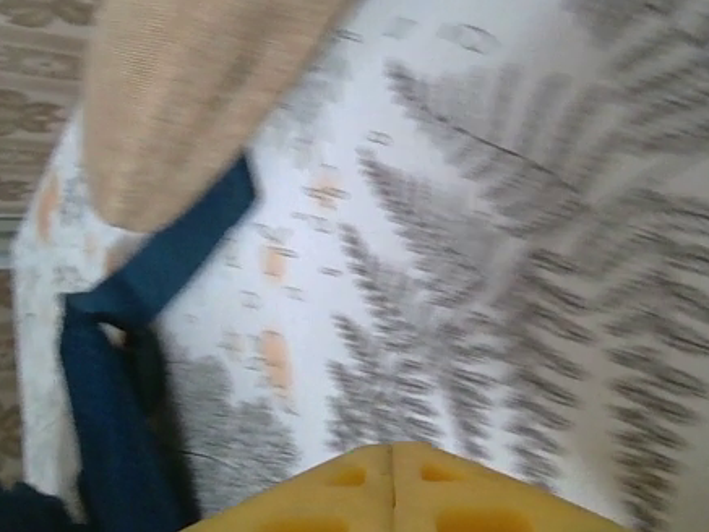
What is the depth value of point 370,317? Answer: 14.0 centimeters
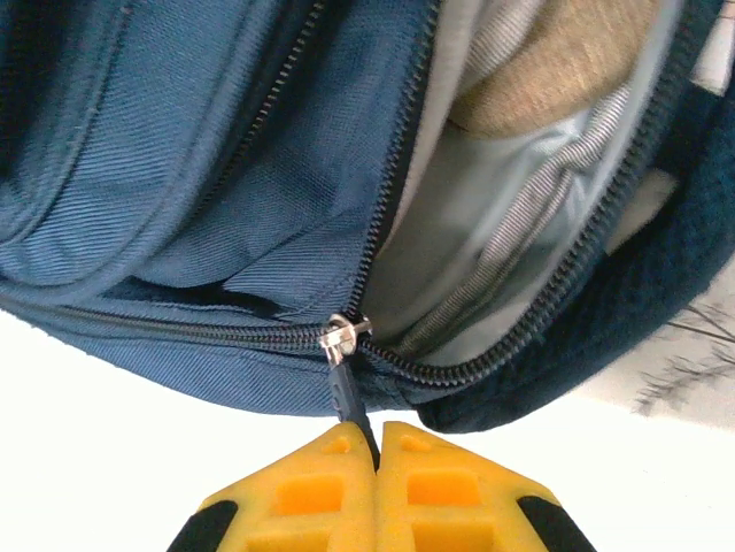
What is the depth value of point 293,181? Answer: 11.0 centimeters
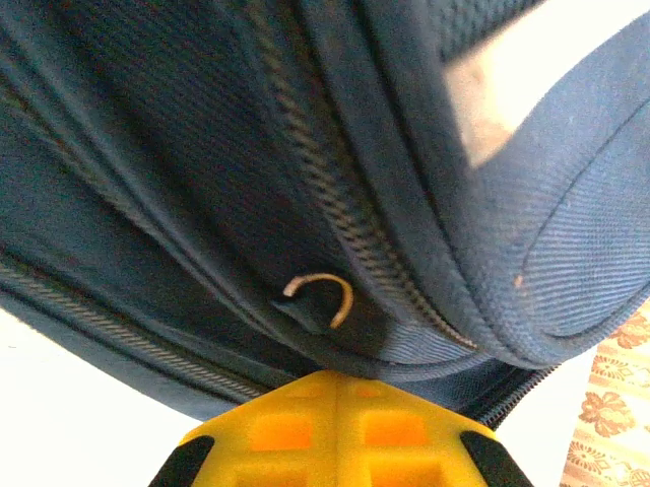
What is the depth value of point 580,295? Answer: 9.0 centimeters
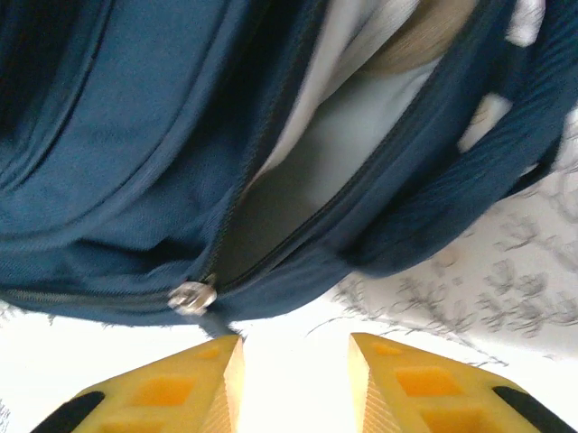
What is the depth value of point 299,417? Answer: 15.7 centimeters
